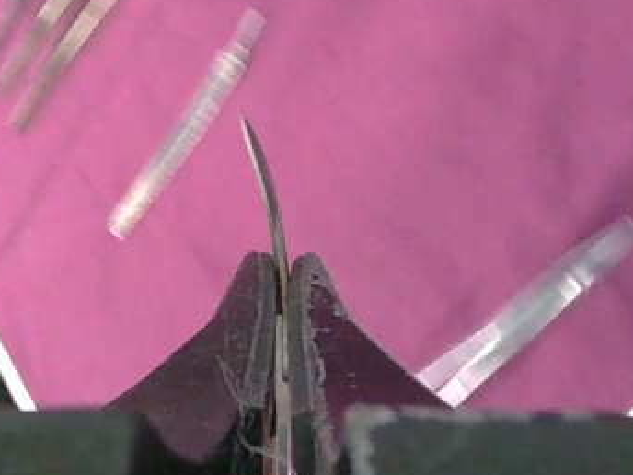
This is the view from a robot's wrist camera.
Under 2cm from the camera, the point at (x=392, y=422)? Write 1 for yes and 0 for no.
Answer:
0
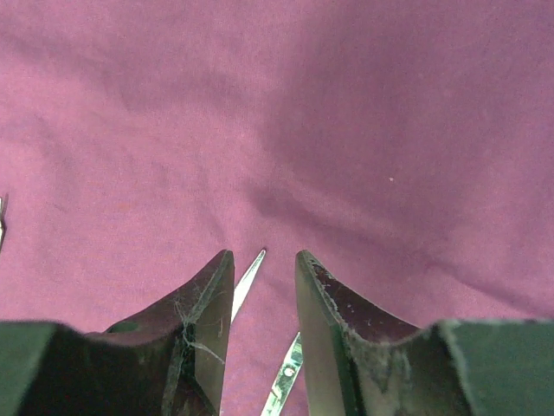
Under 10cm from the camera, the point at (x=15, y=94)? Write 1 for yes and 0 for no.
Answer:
0
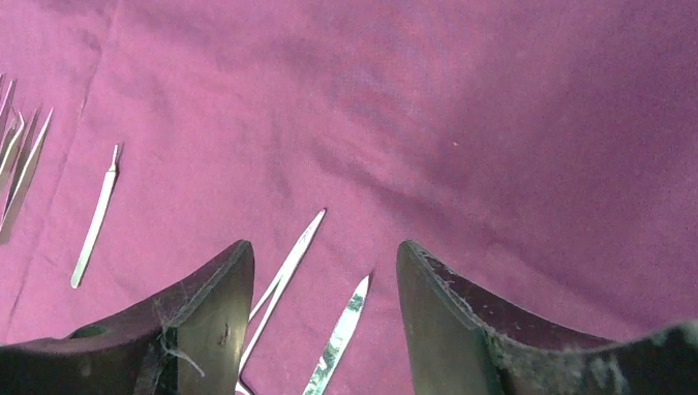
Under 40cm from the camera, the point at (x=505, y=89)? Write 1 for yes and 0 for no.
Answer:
1
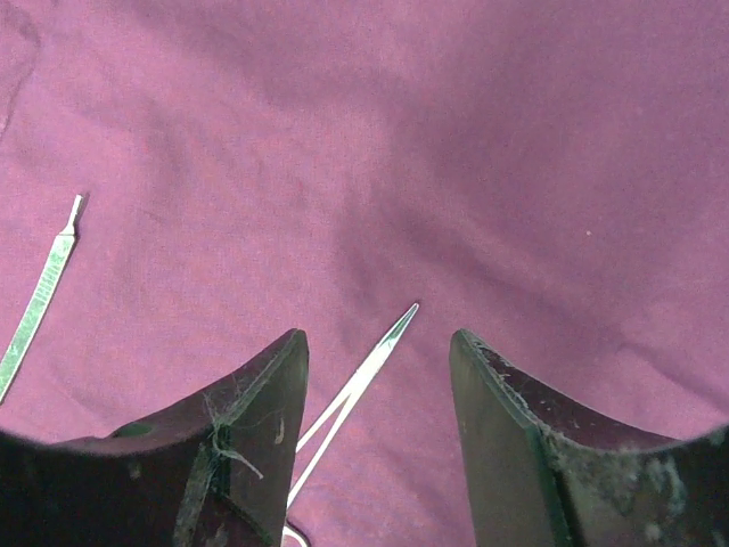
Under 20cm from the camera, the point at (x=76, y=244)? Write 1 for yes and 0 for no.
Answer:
0
